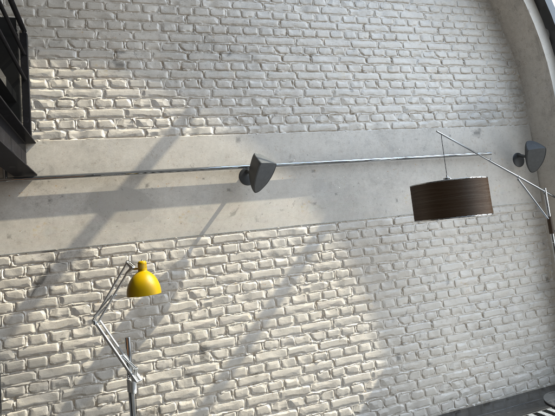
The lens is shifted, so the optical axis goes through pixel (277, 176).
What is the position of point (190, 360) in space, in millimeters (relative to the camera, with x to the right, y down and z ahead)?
(-640, 1352, 3528)

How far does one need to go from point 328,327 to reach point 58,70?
2.88 m

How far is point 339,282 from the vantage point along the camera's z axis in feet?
13.1

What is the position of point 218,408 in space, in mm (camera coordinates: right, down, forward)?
(-438, 1712, 3540)

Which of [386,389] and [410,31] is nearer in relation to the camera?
[386,389]

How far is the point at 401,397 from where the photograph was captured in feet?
13.2

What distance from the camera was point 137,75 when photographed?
369 centimetres

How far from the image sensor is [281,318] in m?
3.79

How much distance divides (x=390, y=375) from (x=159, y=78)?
3.09 metres

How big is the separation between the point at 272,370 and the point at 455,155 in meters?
2.52

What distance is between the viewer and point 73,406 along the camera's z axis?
3.25 metres

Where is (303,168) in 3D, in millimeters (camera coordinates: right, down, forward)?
(221, -68, 4024)

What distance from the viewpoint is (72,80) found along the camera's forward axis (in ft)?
11.6

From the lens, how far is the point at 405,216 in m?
4.28

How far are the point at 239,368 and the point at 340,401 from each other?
0.90 m

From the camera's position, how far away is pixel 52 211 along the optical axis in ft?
11.1

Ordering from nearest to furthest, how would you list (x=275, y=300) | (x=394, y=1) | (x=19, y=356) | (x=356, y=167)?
(x=19, y=356), (x=275, y=300), (x=356, y=167), (x=394, y=1)

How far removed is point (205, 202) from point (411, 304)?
2.00 metres

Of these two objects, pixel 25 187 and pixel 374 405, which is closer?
pixel 25 187

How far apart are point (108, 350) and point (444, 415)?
2826 millimetres

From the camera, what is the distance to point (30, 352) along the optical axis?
321cm

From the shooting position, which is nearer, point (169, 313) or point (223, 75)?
point (169, 313)

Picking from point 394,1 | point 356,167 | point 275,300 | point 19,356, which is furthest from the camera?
point 394,1
